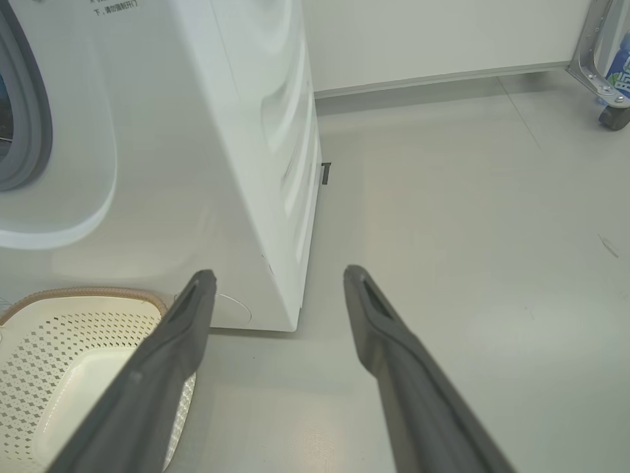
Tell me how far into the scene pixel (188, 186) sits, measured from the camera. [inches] about 10.2 inches
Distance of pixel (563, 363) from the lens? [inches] about 16.1 inches
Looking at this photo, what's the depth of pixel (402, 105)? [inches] about 33.9 inches
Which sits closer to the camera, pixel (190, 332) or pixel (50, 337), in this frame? pixel (190, 332)
